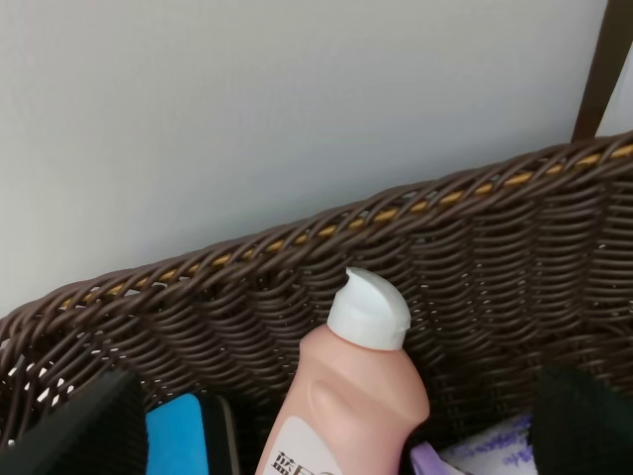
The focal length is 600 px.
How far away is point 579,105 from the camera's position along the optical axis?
0.223 meters

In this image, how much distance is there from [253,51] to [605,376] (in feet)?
0.612

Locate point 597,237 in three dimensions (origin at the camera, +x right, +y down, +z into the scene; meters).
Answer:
(0.097, 0.001, 0.209)

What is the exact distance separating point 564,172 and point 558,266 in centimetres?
4.6

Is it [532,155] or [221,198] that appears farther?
[221,198]

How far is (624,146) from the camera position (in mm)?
184

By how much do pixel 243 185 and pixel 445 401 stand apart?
0.125 metres

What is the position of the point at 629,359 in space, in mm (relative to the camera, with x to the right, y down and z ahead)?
(126, 50, 244)

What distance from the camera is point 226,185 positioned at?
0.241 meters

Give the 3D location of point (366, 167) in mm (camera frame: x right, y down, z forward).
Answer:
(20, -26, 234)

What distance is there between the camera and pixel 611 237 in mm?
210

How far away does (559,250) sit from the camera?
0.213 metres

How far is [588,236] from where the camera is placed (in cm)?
20.9

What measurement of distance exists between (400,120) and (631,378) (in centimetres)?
14.1

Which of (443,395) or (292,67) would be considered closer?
(292,67)

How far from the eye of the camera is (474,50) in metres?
0.203

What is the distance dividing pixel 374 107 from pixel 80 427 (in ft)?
0.518

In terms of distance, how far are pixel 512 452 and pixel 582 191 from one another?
88 millimetres

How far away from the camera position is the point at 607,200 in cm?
19.7

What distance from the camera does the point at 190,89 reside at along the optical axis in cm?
20.8
